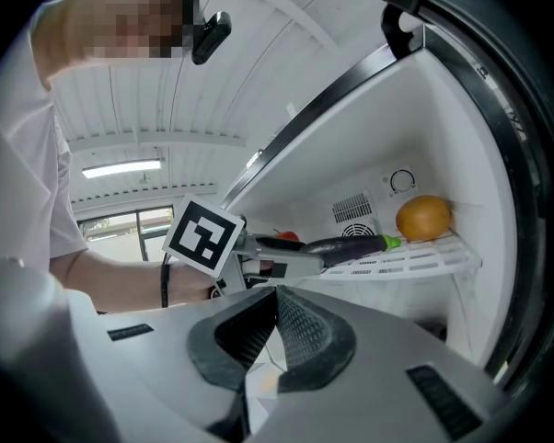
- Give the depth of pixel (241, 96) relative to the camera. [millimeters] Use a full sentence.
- In camera coordinates, pixel (241, 96) has a depth of 1345 millimeters.
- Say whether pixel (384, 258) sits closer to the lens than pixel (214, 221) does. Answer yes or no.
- no
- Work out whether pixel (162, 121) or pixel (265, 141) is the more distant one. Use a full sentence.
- When pixel (162, 121) and pixel (265, 141) are compared by camera distance, the farther is pixel (265, 141).
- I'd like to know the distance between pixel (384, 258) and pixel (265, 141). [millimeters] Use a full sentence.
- Pixel (384, 258) and pixel (265, 141) are 2300 millimeters apart.
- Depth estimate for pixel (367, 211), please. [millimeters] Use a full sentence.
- The photo places pixel (367, 211) at a depth of 262 millimeters.
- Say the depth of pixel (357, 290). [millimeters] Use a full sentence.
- From the viewpoint of this photo, pixel (357, 290) is 294 millimeters away.
